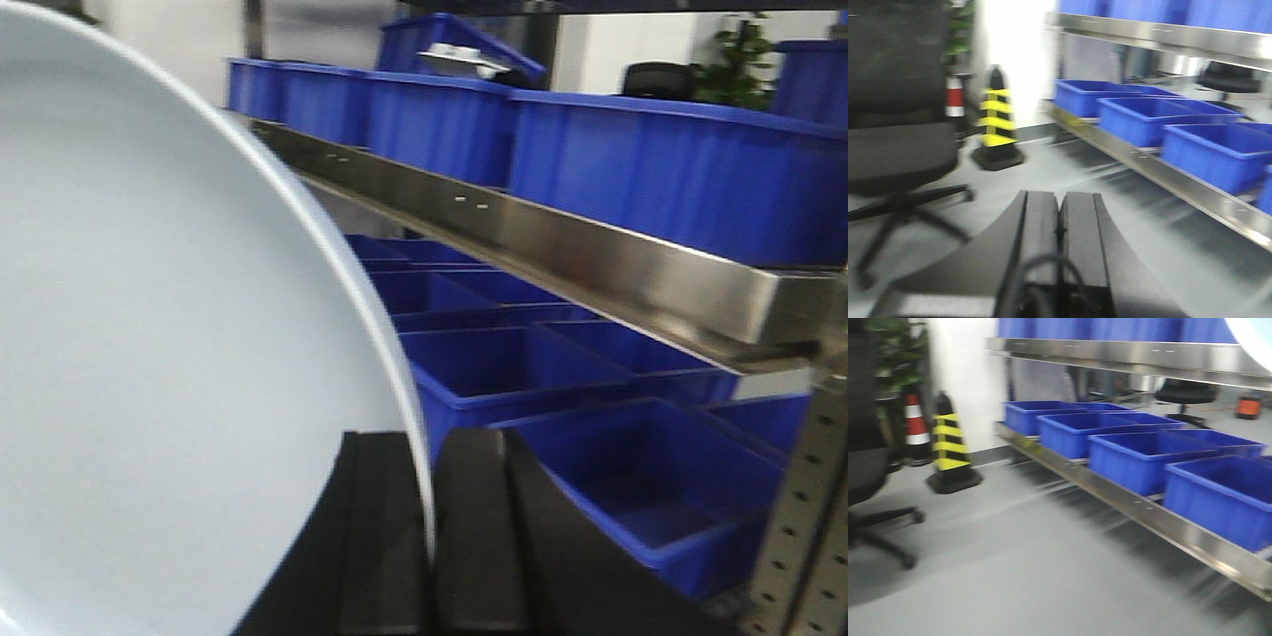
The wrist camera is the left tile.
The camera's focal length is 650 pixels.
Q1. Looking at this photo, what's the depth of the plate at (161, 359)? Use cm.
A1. 15

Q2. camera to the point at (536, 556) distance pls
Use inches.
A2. 3

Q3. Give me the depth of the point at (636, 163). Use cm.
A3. 80

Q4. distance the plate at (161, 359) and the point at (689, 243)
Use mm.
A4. 701

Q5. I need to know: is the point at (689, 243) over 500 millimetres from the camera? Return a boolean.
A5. True

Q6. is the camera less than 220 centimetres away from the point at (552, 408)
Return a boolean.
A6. True

